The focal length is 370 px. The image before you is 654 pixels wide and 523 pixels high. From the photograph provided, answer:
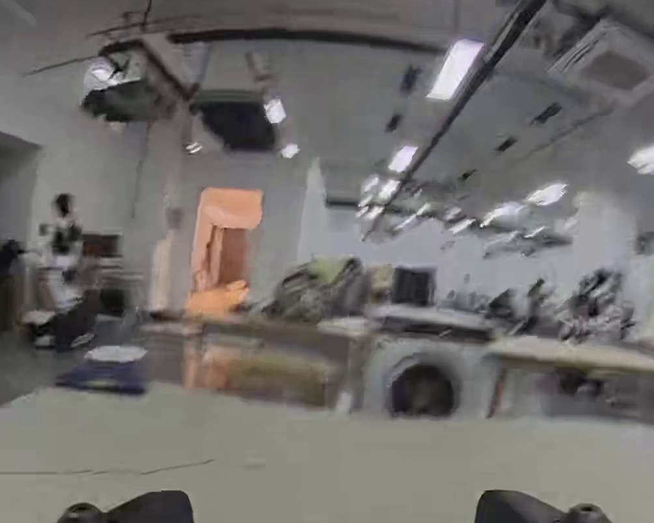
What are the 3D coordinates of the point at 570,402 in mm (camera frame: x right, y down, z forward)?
(3011, 1609, 3700)

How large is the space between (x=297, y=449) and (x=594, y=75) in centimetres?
408.4

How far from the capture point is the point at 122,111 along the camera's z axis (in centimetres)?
535.2

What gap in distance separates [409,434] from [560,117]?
875.0 centimetres

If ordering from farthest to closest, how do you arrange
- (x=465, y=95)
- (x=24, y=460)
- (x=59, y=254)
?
(x=465, y=95) > (x=59, y=254) > (x=24, y=460)

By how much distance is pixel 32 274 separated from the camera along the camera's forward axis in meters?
3.943

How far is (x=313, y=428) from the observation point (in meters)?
0.942

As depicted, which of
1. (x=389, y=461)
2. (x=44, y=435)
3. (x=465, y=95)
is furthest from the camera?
(x=465, y=95)

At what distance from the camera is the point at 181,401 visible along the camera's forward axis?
0.968 meters

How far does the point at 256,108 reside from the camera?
5.302 metres

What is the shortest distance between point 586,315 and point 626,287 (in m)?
2.861

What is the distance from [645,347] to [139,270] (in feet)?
26.103

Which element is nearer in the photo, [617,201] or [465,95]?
[465,95]

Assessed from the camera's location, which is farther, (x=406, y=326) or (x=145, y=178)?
(x=145, y=178)

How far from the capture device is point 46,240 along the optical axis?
9.875ft

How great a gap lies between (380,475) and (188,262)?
6.418 meters

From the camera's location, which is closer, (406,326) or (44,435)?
(44,435)

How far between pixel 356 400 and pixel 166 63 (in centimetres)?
444.8

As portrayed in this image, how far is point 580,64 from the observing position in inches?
107.43

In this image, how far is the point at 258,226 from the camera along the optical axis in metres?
6.694

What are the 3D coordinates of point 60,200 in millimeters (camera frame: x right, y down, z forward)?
(-2683, -731, 3159)

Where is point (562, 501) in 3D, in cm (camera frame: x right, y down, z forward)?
(53.9, 51.5, 60.0)

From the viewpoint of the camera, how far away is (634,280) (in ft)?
18.110
